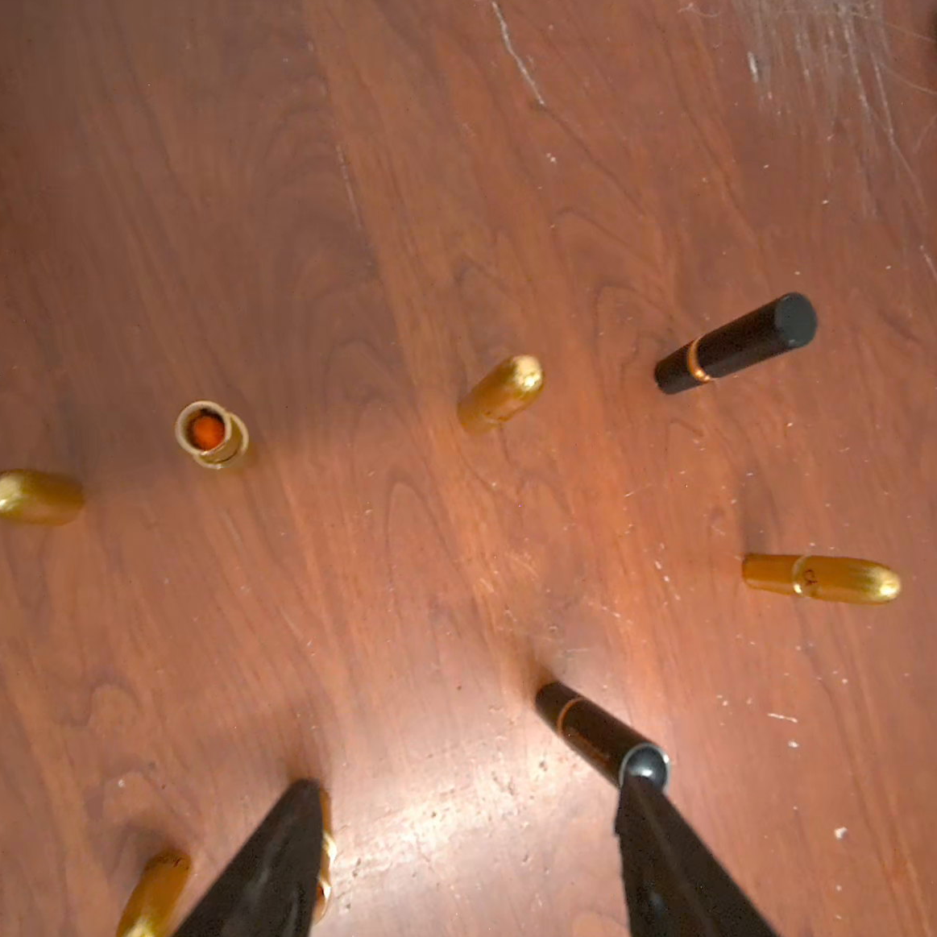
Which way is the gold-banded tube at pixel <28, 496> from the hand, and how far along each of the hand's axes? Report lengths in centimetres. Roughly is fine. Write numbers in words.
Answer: Left by fifteen centimetres, up by zero centimetres, forward by ten centimetres.
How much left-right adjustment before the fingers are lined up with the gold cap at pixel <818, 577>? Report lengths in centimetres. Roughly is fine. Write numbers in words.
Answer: Right by sixteen centimetres.
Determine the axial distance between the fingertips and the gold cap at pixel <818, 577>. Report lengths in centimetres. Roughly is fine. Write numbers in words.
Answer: Fourteen centimetres.
